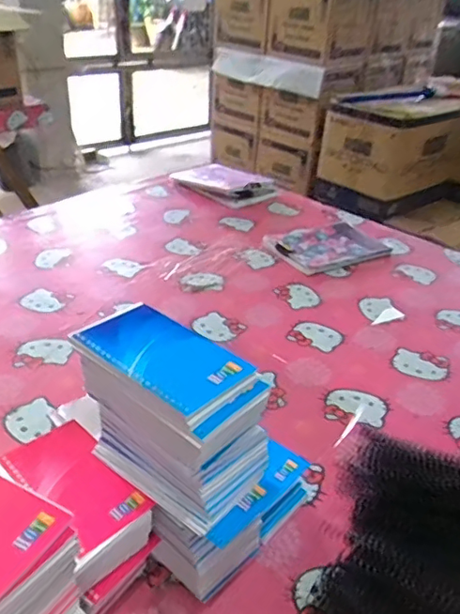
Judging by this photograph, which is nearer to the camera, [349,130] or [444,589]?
[444,589]

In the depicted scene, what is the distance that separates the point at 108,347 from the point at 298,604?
0.299 m

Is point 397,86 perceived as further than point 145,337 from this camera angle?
Yes

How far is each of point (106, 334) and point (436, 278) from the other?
800 millimetres

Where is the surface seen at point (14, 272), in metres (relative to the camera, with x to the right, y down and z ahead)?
(-0.386, -0.061, 0.985)

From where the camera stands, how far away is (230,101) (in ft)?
8.419

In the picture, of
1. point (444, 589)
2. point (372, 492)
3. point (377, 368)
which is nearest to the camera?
point (444, 589)

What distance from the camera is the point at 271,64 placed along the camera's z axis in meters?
2.305

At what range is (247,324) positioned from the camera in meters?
0.900

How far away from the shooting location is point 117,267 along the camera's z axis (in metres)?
1.028

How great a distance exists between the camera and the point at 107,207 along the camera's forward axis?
4.170 feet

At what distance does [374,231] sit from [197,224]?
382 millimetres

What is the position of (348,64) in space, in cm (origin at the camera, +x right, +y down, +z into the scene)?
(49.1, -100.4, 239.8)

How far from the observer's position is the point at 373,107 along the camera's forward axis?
205.9 centimetres

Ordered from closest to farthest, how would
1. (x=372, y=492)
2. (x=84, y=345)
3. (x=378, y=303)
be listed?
(x=84, y=345) → (x=372, y=492) → (x=378, y=303)

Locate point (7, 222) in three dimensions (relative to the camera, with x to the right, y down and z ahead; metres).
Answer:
(-0.470, -0.179, 1.170)

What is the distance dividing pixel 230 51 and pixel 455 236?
1230 mm

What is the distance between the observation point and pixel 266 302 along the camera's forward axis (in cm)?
94.9

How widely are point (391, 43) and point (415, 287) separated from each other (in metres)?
1.792

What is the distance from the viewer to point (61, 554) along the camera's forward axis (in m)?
0.362

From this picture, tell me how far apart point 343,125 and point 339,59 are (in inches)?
16.21

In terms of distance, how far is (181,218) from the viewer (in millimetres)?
1236

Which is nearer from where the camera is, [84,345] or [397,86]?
[84,345]
